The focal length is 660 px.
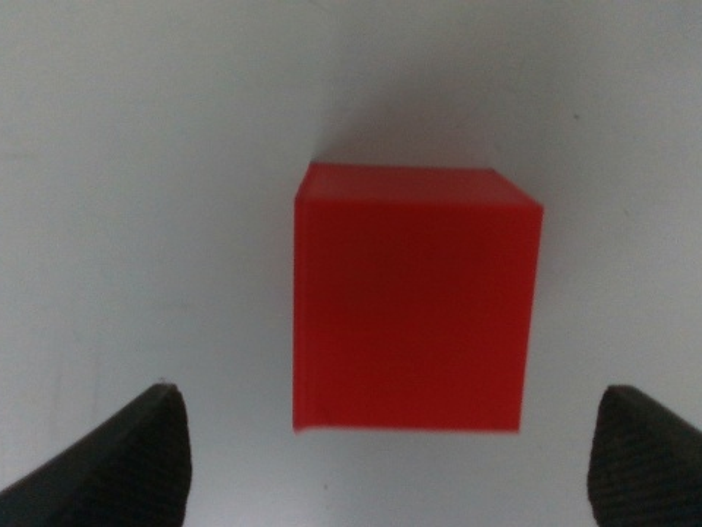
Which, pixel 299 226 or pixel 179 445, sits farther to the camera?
pixel 299 226

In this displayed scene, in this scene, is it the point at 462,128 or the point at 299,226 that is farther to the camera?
the point at 462,128

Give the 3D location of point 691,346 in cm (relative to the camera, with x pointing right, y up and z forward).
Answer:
(9.7, -2.3, 18.9)

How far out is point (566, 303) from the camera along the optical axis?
184mm

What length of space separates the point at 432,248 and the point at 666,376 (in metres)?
0.100

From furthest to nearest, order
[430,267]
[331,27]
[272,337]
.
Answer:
[272,337], [331,27], [430,267]

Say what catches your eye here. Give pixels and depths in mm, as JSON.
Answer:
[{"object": "red cube", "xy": [414, 299], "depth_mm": 138}]

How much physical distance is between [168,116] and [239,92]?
0.062 ft

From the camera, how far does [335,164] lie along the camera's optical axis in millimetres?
172

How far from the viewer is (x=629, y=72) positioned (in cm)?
16.7

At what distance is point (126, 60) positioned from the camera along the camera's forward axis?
0.536 ft

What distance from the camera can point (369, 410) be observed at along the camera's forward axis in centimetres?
14.5

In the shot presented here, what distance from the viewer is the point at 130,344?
187 millimetres

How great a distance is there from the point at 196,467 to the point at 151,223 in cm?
7.6

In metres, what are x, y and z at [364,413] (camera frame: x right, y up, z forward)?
(0.003, -0.033, 0.145)

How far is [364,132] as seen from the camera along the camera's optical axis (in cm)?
17.0

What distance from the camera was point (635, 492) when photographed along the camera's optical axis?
0.102m

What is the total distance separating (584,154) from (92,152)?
0.127m
